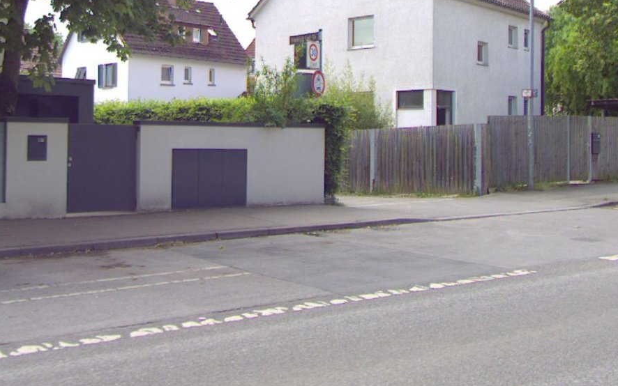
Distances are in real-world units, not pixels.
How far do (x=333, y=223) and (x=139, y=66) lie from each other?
27231mm

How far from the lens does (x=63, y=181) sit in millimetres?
11281

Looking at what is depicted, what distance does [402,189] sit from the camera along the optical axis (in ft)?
65.9

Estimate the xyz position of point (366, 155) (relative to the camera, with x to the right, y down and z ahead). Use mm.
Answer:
(1661, -1087, 21171)

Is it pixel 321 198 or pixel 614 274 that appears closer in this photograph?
pixel 614 274

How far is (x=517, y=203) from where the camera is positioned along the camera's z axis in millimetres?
15733

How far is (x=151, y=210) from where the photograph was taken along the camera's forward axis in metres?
11.8

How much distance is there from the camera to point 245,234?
10.3m

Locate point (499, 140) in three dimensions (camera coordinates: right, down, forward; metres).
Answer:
(4.90, -1.39, 19.31)

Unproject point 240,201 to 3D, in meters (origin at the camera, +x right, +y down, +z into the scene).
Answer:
(-1.34, 0.17, 13.39)

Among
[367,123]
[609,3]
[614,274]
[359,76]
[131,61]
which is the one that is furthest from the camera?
[131,61]

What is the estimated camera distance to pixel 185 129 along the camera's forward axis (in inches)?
500

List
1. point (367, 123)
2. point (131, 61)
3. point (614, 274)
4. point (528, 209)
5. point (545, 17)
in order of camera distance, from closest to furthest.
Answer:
1. point (614, 274)
2. point (528, 209)
3. point (367, 123)
4. point (545, 17)
5. point (131, 61)

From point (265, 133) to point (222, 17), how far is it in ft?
103

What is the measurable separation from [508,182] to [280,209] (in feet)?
28.9

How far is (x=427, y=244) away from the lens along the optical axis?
970cm

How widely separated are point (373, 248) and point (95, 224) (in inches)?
159

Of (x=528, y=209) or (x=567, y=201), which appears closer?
(x=528, y=209)

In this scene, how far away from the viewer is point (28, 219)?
10.1 meters

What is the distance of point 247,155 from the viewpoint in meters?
13.7

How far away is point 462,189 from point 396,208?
6.10 metres

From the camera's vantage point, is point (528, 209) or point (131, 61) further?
point (131, 61)

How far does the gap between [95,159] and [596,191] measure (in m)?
12.0
